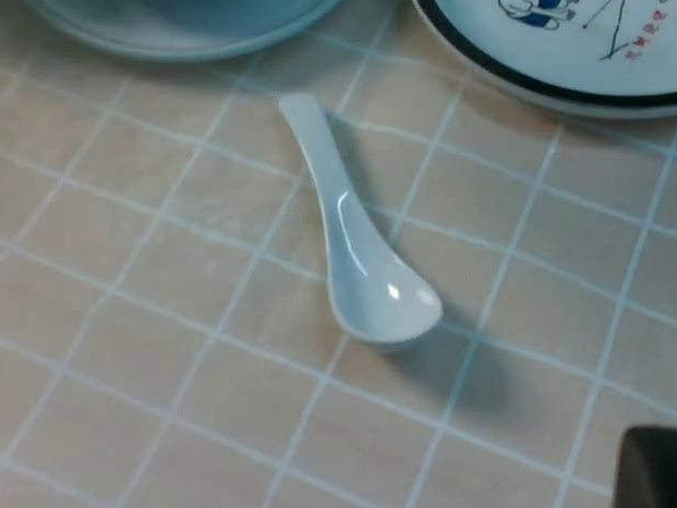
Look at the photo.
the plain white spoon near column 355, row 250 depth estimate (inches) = 16.3
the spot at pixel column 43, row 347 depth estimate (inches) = 15.7
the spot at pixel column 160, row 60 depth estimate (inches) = 17.6
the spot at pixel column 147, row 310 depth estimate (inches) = 15.9
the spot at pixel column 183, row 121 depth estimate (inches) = 17.8
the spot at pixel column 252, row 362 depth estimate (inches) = 15.5
